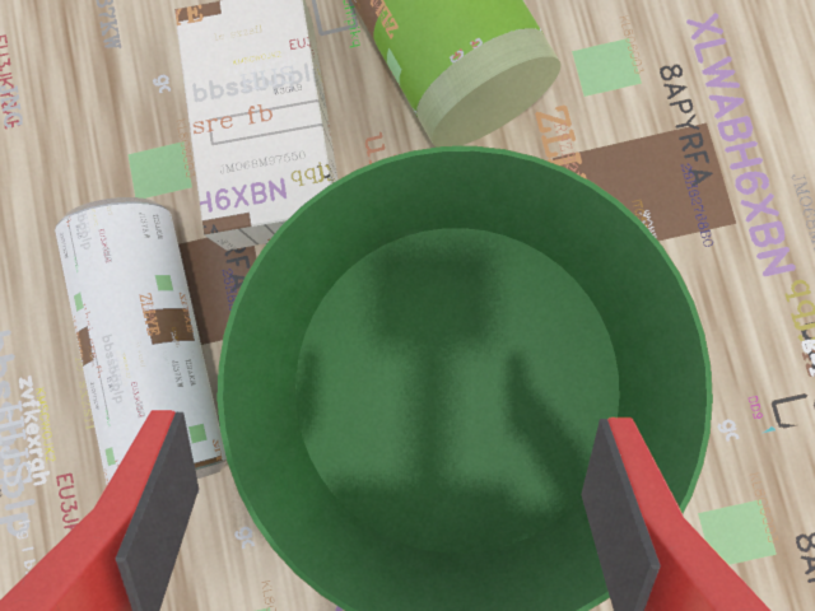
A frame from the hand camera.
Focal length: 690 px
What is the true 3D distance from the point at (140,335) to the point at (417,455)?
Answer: 141 millimetres
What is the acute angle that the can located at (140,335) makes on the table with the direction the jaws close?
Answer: 74°
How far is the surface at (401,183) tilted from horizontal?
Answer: 86°
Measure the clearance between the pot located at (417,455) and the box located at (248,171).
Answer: 11 millimetres
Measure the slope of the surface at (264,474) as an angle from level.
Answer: 85°
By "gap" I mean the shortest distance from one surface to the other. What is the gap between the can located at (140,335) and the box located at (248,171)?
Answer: 17 millimetres
